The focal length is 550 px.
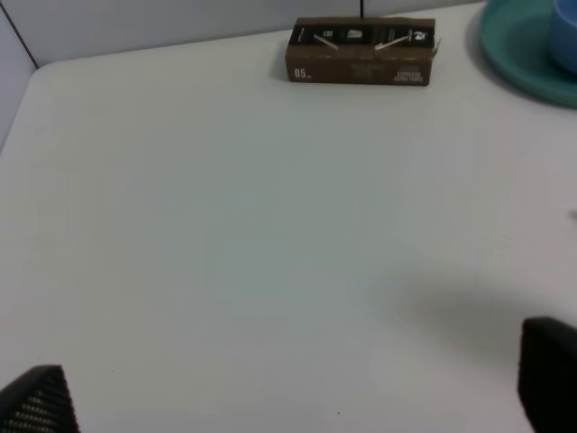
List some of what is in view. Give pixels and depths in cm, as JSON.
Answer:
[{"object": "plate", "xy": [523, 50], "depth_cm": 58.9}, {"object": "bowl", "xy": [566, 32], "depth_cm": 53.0}]

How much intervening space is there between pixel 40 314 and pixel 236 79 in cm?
32.6

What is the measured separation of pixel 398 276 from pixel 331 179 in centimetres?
12.0

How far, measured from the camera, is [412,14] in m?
0.670

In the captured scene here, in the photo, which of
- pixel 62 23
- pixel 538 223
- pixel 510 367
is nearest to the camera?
pixel 510 367

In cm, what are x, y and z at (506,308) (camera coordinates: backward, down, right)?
(-40.6, 7.0, 16.1)

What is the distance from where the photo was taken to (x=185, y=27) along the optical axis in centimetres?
66.8

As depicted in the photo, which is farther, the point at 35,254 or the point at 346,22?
the point at 346,22

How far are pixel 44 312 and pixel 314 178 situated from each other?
0.257 m

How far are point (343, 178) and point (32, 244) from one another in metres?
0.289

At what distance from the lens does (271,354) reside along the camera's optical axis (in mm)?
402

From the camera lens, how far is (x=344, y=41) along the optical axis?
58.3 cm

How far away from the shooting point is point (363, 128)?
0.548 metres

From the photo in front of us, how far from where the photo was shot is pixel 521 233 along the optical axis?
17.60 inches

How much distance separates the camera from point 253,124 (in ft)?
1.873

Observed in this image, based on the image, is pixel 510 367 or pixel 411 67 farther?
pixel 411 67

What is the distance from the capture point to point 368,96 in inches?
22.81

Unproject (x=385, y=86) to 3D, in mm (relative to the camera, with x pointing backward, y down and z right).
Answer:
(-584, -135, 105)
